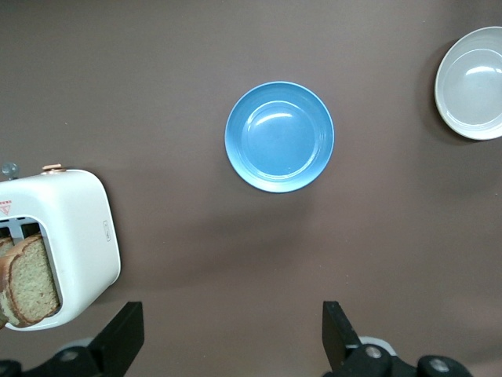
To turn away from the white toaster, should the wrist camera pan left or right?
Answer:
right
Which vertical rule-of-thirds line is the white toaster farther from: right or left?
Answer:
right
